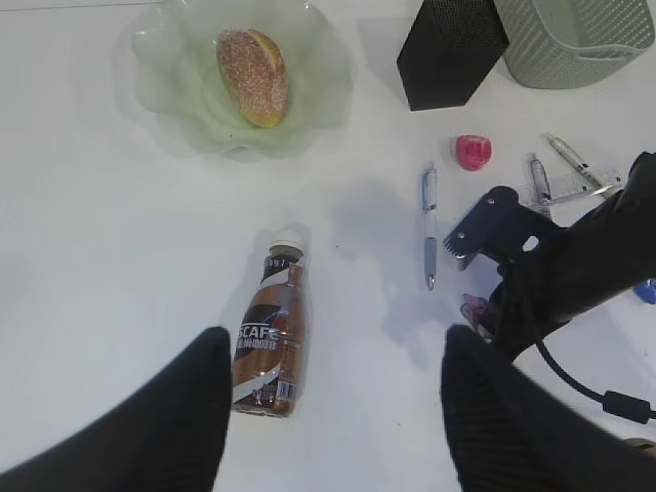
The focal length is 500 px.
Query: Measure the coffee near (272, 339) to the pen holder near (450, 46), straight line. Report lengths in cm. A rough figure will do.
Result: Best guess: 33 centimeters.
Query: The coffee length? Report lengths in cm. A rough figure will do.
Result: Maybe 17 centimeters.
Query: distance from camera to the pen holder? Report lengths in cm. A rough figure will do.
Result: Somewhere near 49 centimeters.
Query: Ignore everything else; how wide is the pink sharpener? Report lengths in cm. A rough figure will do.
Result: I'd say 4 centimeters.
